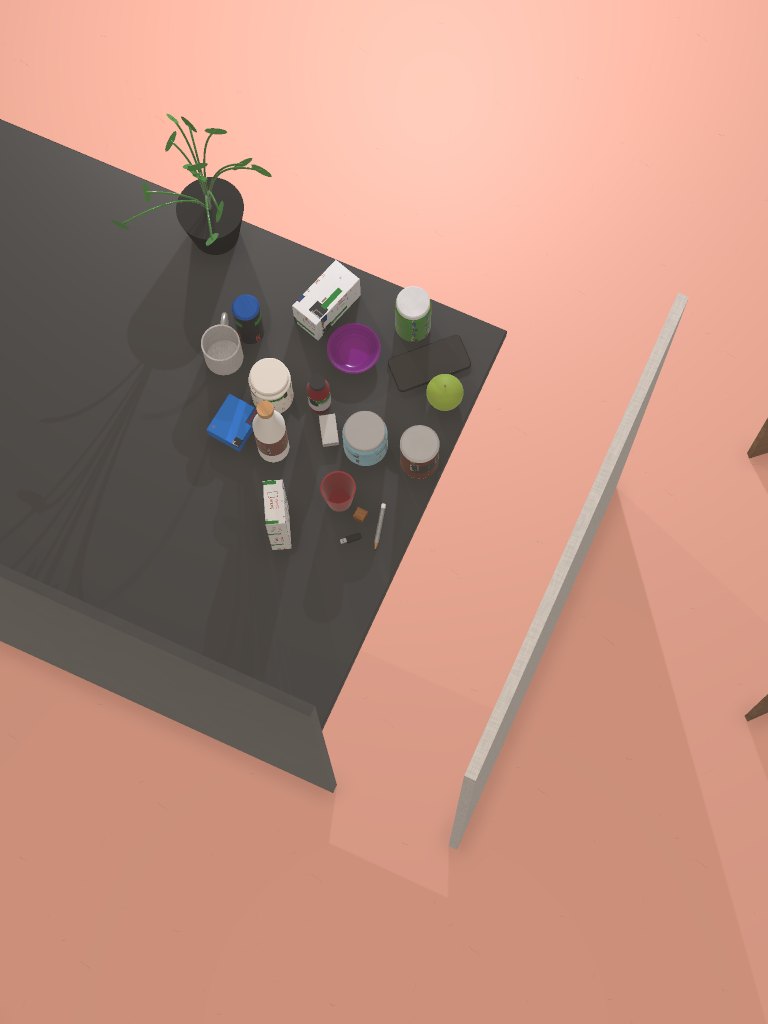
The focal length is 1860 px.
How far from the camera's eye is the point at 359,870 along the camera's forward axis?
4020 millimetres

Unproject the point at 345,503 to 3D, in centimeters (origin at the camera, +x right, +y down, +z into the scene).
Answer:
(-7.2, -1.6, 345.4)

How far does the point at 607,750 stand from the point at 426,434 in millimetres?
1005

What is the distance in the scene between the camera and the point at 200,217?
3.572 metres

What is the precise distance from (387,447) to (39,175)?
0.907m

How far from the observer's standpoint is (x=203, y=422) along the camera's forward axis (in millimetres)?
3584

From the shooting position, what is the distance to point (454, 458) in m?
4.270

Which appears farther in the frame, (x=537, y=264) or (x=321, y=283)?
(x=537, y=264)

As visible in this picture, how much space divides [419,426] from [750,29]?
1.717 meters

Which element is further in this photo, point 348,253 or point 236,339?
point 348,253

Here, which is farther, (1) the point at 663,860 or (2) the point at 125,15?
(2) the point at 125,15

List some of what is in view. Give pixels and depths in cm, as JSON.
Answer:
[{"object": "bottle", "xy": [270, 433], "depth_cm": 341.3}, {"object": "box", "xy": [277, 514], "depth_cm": 334.4}]

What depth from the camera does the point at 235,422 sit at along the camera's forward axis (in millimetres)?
3551

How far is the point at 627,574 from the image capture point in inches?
165.01

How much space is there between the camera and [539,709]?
161.82 inches

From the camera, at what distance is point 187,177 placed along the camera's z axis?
447.0cm

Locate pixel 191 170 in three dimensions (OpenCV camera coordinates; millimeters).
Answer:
(-345, -612, 3332)

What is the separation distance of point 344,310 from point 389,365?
0.472 ft
